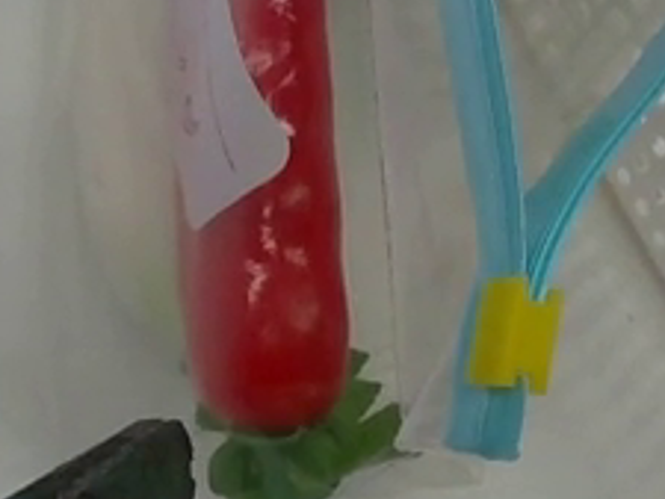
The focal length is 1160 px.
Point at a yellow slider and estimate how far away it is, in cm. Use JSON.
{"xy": [512, 335], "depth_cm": 15.1}
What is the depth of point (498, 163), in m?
0.154
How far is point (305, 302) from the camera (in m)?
0.192
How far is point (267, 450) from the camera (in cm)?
20.2
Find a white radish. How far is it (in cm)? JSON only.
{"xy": [128, 137], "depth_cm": 29.7}
